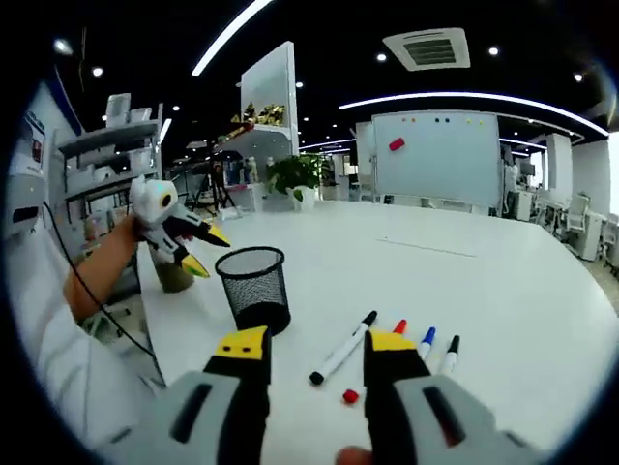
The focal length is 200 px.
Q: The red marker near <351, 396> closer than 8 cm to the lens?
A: no
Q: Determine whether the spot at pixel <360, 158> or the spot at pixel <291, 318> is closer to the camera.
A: the spot at pixel <291, 318>
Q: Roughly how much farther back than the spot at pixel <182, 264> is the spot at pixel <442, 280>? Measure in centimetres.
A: about 5.8 cm
